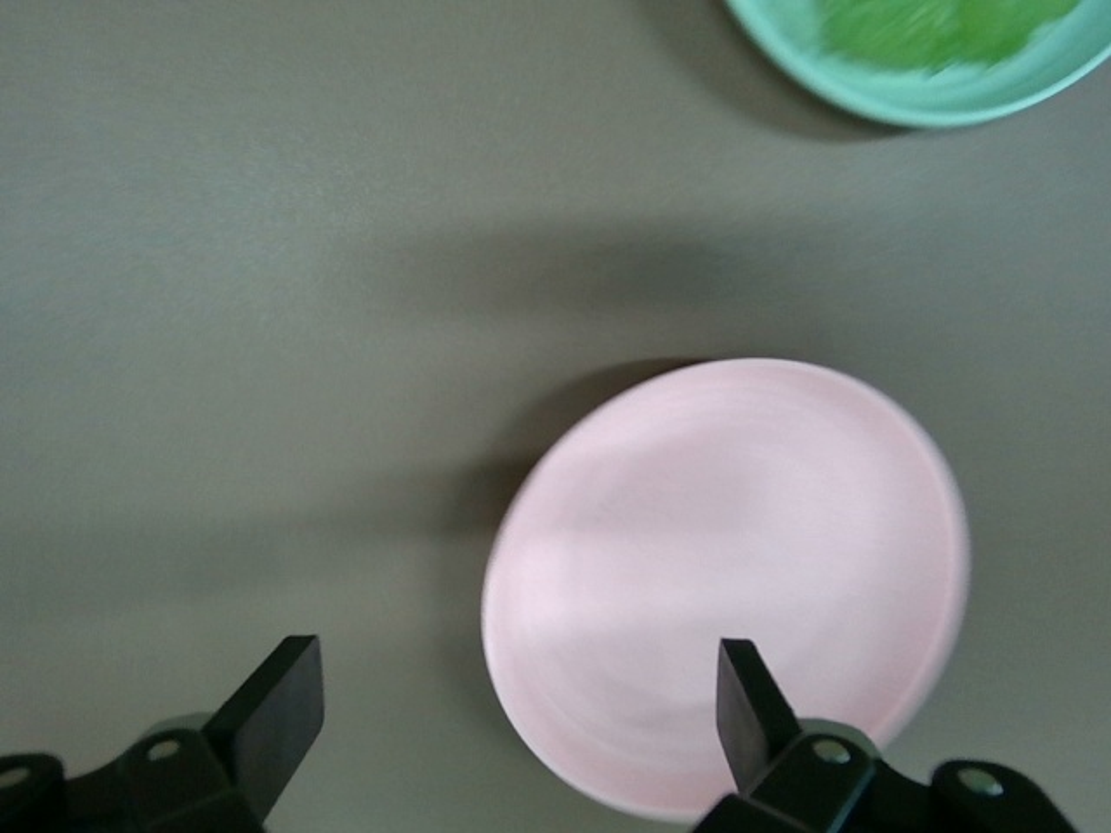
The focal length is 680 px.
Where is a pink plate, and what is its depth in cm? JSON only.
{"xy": [757, 498], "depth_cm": 28.6}
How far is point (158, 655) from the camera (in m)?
0.27
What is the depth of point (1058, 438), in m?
0.31
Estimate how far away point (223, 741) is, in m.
0.12
